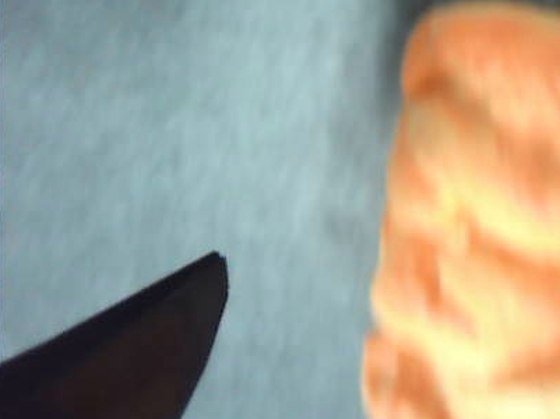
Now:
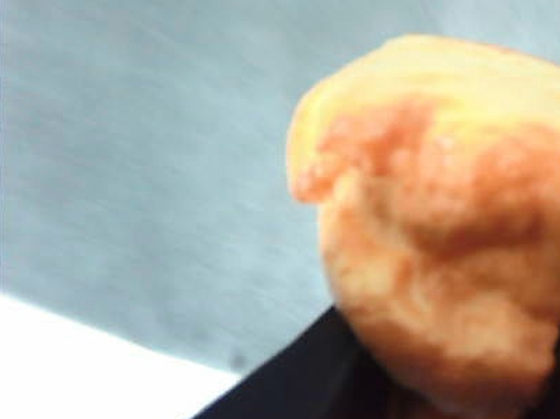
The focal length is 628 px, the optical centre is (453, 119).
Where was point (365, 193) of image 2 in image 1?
moved
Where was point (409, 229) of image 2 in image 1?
moved
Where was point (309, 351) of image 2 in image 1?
on the gripper
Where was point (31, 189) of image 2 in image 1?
out of view
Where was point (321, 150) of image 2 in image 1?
moved
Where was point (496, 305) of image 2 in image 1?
moved
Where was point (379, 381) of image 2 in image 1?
on the gripper
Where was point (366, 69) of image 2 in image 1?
moved
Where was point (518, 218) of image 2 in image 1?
moved
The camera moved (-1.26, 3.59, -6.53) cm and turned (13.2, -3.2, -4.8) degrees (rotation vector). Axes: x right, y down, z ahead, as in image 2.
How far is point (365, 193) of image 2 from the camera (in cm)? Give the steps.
In image 1: it moved, so can't triangulate
Depth ≈ 7.8 cm
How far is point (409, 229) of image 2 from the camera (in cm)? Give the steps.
In image 1: it moved, so can't triangulate
Depth ≈ 7.5 cm
